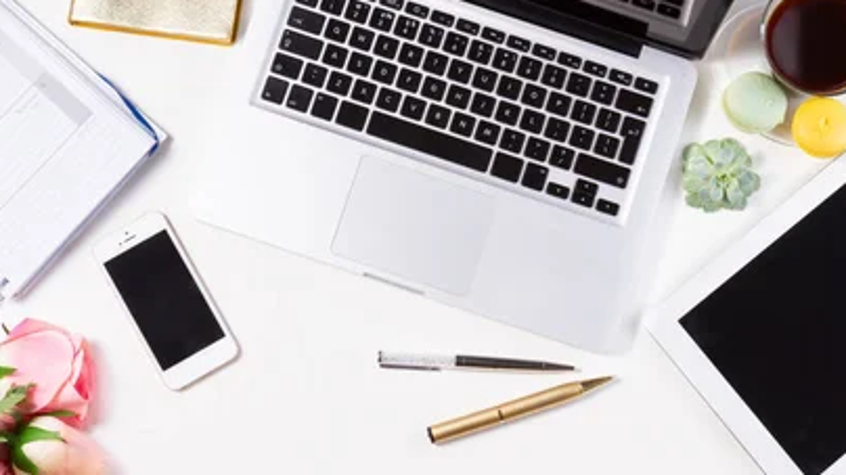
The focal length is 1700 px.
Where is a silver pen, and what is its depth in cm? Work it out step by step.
Location: (463, 363)
Endpoints: (380, 358), (574, 369)
Size in the image = √((574 - 380)² + (369 - 358)²) = 194 px
Physical size ≈ 14.4 cm
Depth = focal length · physical size / size in the image = 1700 · 14.4 / 194 = 126.2 cm
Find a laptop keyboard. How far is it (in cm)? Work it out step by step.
Location: (457, 93)
Endpoints: (281, 34), (637, 151)
Size in the image = √((637 - 281)² + (151 - 34)²) = 375 px
Physical size ≈ 27.6 cm
Depth = focal length · physical size / size in the image = 1700 · 27.6 / 375 = 125.1 cm
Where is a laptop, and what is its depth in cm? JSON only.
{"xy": [470, 72], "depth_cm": 125.8}
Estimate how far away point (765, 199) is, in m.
1.264
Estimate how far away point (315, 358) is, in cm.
125.9
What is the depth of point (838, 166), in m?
1.241
